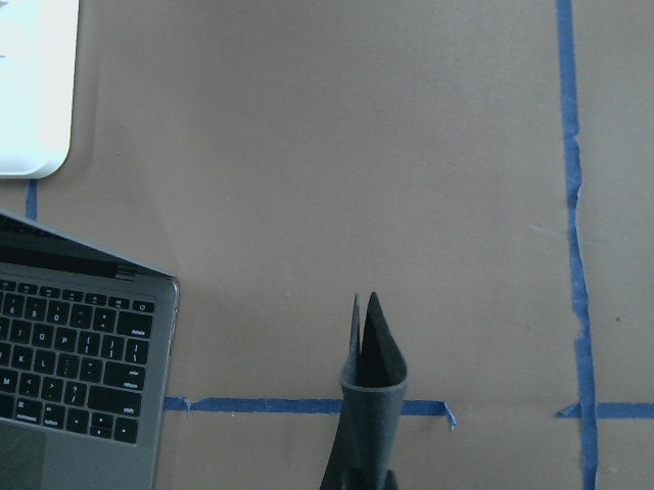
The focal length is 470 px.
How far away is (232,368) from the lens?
0.334 metres

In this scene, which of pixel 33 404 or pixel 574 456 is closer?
pixel 574 456

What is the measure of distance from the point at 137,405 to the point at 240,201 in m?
0.163

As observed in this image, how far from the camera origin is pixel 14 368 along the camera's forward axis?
0.353 m

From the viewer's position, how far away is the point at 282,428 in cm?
32.6

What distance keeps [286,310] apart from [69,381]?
0.169 m

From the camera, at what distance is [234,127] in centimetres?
34.8

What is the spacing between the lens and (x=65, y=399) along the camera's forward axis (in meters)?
0.344

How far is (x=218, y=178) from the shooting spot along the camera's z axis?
13.64 inches

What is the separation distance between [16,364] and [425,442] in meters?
0.303

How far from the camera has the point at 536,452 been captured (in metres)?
0.302

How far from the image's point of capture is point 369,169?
33.0cm

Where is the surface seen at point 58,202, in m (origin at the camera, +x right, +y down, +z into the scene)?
(-0.208, -0.032, 0.365)

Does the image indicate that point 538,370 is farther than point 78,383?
No

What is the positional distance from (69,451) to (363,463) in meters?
0.320

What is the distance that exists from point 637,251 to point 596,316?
0.161 ft

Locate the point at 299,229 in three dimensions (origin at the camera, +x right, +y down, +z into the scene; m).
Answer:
(-0.020, -0.010, 0.334)

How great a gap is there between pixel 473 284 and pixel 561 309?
57 mm

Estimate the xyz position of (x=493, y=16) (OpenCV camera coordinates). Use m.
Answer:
(0.113, -0.156, 0.324)

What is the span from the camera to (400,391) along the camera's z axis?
0.109 metres

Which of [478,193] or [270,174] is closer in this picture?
[478,193]
